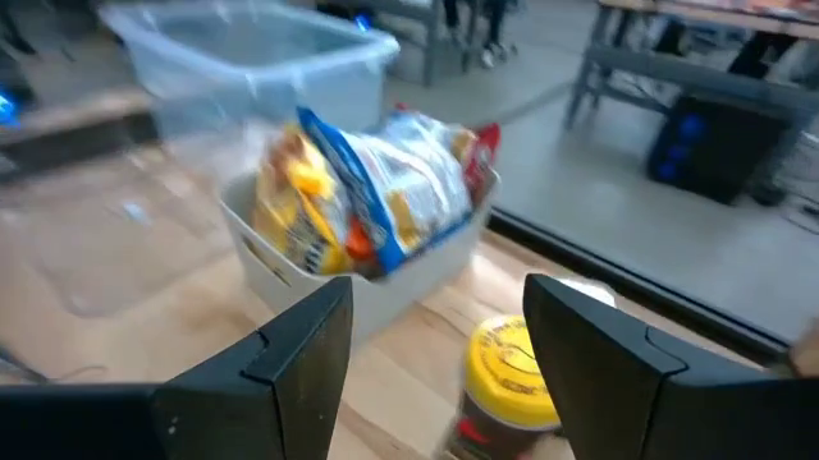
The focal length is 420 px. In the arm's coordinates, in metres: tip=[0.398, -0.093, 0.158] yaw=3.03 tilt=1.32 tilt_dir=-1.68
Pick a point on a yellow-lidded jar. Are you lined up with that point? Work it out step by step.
Yellow-lidded jar: pixel (511, 376)
Going straight down, the gripper lands: below the image
Offset right in the image ≈ 0.032 m
Offset up in the image ≈ 0.023 m
Image right, in the arm's axes = (cos(yaw), sin(yaw)) = (cos(3.03), sin(3.03)) = (-0.994, 0.111)
Image up, in the arm's axes = (-sin(yaw), cos(yaw)) = (-0.111, -0.994)
Move = offset right · image right + offset up · image up = 0.032 · (-0.994, 0.111) + 0.023 · (-0.111, -0.994) = (-0.034, -0.019) m
Target = tip + move = (0.398, -0.093) + (-0.034, -0.019) = (0.364, -0.112) m
Length of the move = √((-0.034)² + (-0.019)²) = 0.039 m
Lined up (within 0.02 m)? 0.039 ≥ 0.02, so no
